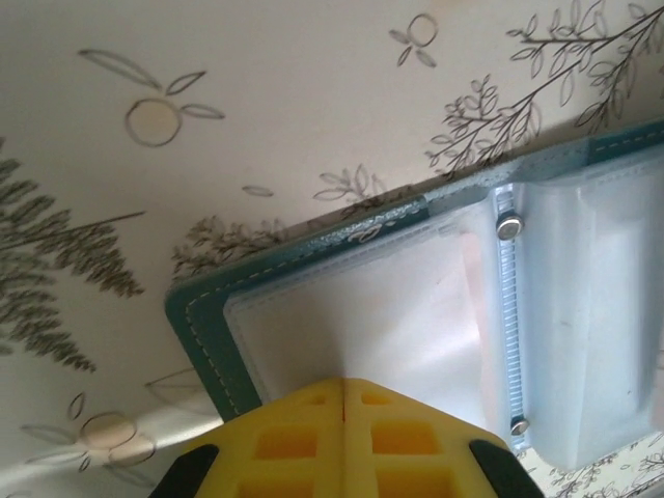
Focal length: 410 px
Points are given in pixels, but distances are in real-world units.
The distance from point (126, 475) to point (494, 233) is 10.4cm.
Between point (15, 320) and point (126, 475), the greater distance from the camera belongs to point (126, 475).
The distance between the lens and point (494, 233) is 9.6cm.
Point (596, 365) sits 11.5cm from the camera.
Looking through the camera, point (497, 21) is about 8.1cm away.
